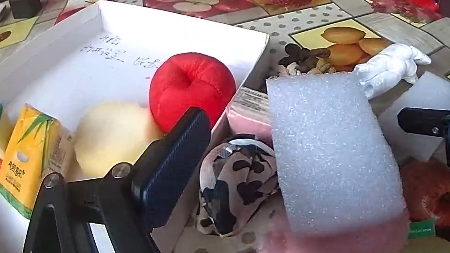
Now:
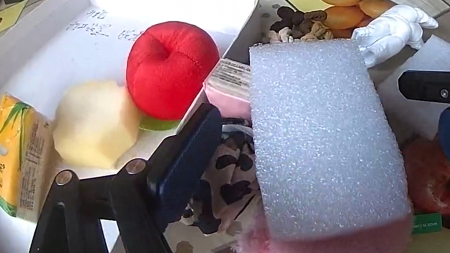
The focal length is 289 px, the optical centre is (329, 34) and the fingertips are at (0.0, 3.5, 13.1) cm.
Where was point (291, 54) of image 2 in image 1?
[302, 85]
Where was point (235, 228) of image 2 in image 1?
[249, 236]
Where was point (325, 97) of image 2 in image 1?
[332, 119]
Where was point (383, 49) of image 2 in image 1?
[381, 83]
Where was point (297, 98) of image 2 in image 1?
[309, 119]
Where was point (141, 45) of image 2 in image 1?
[164, 72]
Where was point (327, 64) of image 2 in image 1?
[333, 92]
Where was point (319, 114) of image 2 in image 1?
[328, 132]
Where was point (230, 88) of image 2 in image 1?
[251, 113]
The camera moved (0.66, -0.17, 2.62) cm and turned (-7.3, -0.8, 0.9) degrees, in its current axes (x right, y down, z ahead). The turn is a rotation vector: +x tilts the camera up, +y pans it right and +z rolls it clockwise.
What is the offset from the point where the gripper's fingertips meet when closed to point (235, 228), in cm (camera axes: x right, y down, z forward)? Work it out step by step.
Match in image 1: (249, 236)
Lens distortion: too large to triangulate
Depth ~ 11.9 cm
Right of the camera ~ -4.9 cm
Down from the camera ~ 10.1 cm
From the fingertips = (right, down, depth) - fingertips = (-4.9, 10.1, 11.9) - (0.0, 3.5, 13.1) = (-4.9, 6.6, -1.2) cm
Would closing now pinch that exact spot? no
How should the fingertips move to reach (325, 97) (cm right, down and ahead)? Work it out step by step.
Match in image 1: (332, 119)
Lens distortion: too large to triangulate
Depth ~ 11.5 cm
Right of the camera = (x - centre x) * depth / focal length = (325 - 329) * 11.5 / 289 = -0.2 cm
Down from the camera = (y - centre y) * depth / focal length = (97 - 34) * 11.5 / 289 = 2.5 cm
From the fingertips = (right, down, depth) - fingertips = (-0.2, 2.5, 11.5) - (0.0, 3.5, 13.1) = (-0.2, -1.0, -1.6) cm
Would closing now pinch that exact spot? maybe
